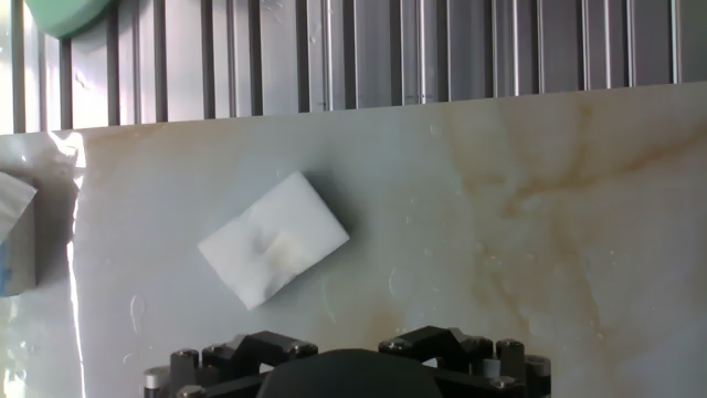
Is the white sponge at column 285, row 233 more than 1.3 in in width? Yes
